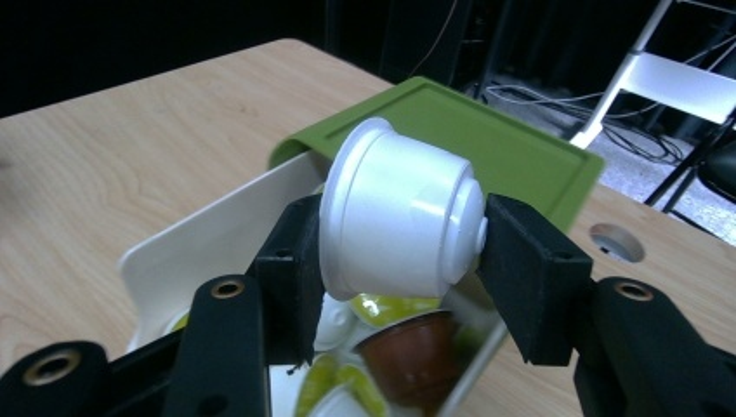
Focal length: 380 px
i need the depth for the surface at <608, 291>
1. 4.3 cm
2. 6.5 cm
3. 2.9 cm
2
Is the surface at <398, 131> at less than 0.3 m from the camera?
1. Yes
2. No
1
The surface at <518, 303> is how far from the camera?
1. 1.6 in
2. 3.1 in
2
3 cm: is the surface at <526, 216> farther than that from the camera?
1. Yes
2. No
1
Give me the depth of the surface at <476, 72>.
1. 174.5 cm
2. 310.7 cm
1
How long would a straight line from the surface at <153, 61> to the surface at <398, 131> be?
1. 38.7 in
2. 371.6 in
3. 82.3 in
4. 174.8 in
1
